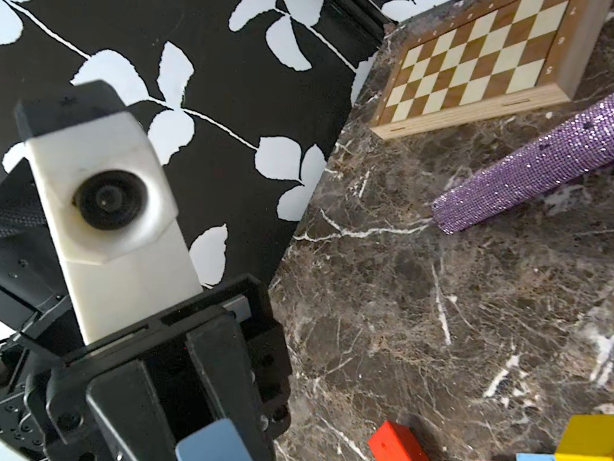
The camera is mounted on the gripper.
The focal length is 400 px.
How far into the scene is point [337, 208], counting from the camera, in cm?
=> ~61.1 centimetres
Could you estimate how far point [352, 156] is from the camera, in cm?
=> ~63.8 centimetres
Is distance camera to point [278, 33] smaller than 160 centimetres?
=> yes
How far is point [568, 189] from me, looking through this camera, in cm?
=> ~35.2 centimetres
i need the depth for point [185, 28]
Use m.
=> ~0.622 metres
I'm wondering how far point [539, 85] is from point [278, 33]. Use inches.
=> ~17.1 inches
